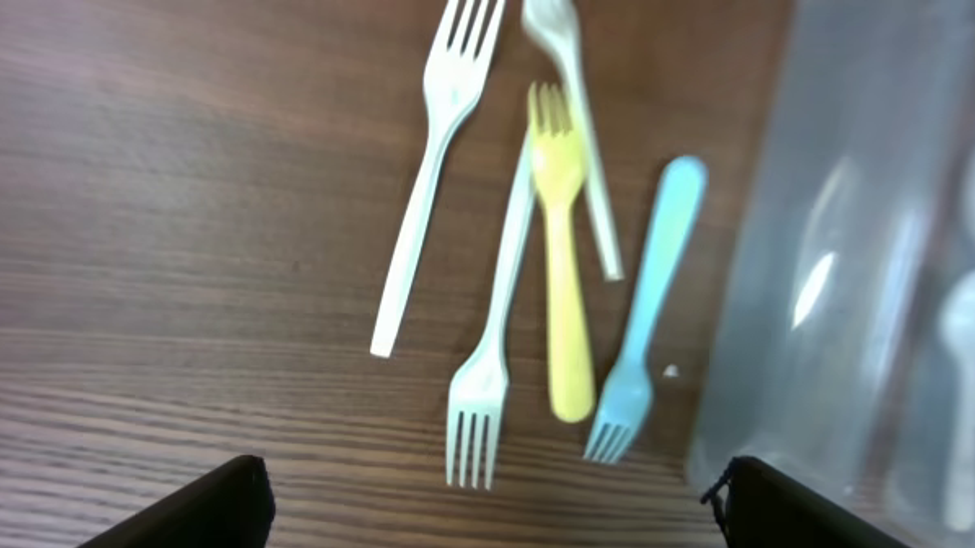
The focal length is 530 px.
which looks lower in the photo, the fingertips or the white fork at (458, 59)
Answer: In the photo, the fingertips appear lower than the white fork at (458, 59).
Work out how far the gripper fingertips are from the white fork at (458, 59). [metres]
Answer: I estimate 0.205 metres.
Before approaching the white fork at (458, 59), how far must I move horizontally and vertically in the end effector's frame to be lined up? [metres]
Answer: It's 0.019 metres left and 0.062 metres up in the gripper's frame.
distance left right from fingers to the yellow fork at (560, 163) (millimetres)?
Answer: 29 millimetres right.
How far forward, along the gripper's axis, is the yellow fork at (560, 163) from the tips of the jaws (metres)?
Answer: Approx. 0.184 metres.
